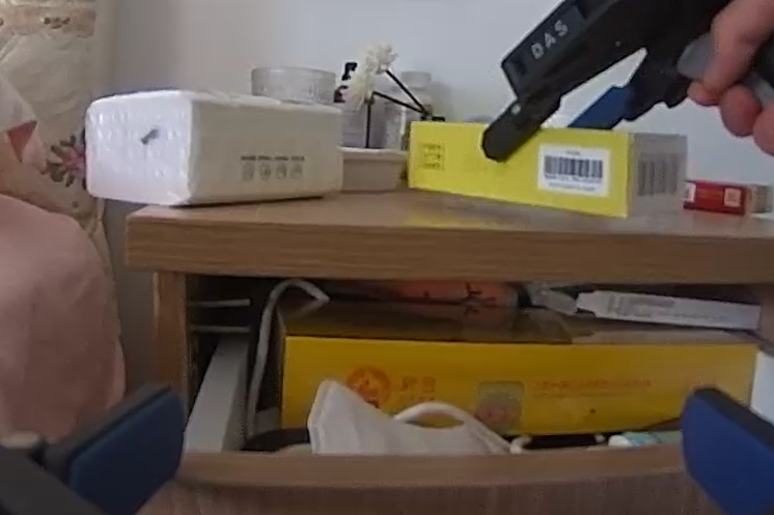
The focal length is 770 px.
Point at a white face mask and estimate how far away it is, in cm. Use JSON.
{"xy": [346, 424], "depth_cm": 31.1}
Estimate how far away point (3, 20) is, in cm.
57.9
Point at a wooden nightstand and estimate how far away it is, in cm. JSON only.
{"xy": [404, 232], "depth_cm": 35.3}
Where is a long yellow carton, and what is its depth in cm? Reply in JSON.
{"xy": [600, 172], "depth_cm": 38.9}
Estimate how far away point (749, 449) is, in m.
0.11
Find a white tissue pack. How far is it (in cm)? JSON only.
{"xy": [173, 148], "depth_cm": 37.2}
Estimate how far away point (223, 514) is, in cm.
14.5
